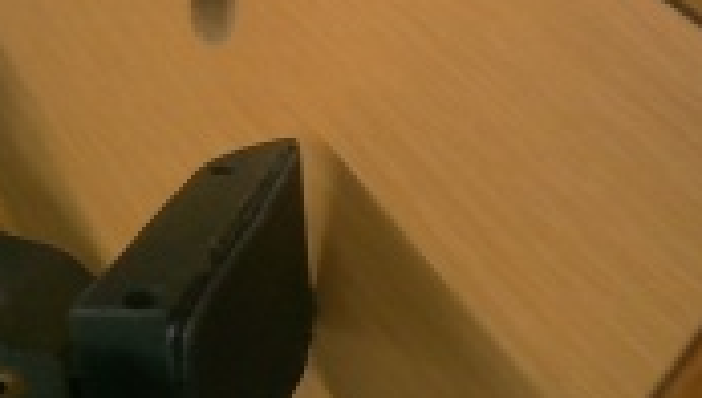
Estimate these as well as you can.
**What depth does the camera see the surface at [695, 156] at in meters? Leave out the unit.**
0.081

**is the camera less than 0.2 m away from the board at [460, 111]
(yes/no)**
Yes

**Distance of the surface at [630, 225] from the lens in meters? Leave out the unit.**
0.087

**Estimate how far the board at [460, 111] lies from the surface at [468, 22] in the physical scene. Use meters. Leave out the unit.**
0.010

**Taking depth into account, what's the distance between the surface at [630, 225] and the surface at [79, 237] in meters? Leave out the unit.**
0.110

